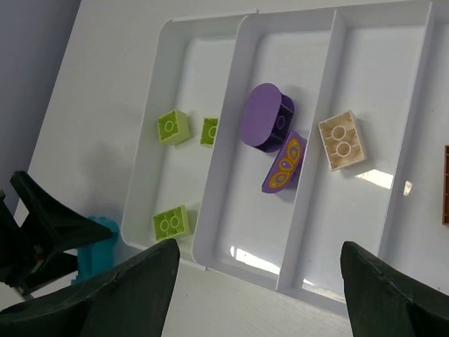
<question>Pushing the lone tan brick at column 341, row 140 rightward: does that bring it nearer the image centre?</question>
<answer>no</answer>
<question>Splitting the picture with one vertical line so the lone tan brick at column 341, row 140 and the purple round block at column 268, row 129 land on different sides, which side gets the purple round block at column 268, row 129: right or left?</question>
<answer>left</answer>
